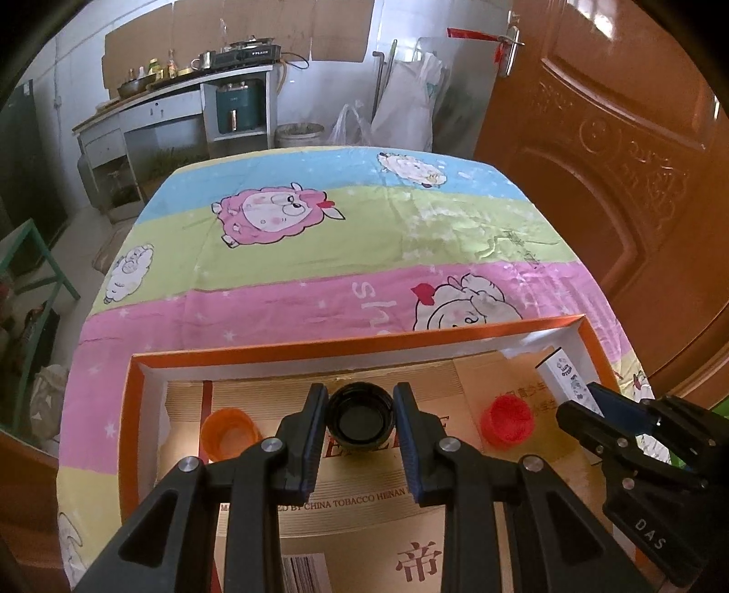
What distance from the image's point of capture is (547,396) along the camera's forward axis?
154mm

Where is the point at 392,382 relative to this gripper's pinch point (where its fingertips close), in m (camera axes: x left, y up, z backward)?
(-0.017, 0.000, -0.023)

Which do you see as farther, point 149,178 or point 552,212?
point 149,178

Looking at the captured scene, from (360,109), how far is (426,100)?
0.927 ft

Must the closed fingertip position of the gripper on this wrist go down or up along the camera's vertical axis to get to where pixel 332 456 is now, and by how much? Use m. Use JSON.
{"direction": "down", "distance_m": 0.033}

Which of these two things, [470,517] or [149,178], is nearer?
[470,517]

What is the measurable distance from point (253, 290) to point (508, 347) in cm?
18.1

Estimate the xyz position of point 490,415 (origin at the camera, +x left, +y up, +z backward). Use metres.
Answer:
(-0.070, -0.052, -0.134)

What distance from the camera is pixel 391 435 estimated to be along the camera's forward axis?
13.5 cm

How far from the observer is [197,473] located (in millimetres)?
61

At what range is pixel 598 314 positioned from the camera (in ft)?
0.715

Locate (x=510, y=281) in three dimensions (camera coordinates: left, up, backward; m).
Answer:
(-0.132, 0.033, -0.223)

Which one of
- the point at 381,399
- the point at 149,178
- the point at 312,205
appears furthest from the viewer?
the point at 149,178

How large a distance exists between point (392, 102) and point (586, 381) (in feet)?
4.373

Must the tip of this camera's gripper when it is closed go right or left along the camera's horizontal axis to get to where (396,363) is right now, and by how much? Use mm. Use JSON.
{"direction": "right", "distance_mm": 20}

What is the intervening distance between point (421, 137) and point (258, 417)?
1.272 m

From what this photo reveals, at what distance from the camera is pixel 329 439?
0.131 meters

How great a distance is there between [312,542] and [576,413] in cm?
14.9

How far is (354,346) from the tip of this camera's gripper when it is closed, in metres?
0.022

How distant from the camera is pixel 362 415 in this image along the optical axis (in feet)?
0.384

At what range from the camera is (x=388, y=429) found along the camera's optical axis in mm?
112

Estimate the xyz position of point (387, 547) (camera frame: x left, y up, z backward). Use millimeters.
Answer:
(-12, -105, -97)

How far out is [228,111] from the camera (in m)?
1.003

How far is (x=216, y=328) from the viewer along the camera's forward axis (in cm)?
16.5

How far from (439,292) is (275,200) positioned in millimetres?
184

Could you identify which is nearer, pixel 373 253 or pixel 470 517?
pixel 470 517

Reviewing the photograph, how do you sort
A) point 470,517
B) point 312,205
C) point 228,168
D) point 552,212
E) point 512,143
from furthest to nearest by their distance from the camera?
point 512,143 > point 552,212 > point 228,168 > point 312,205 > point 470,517
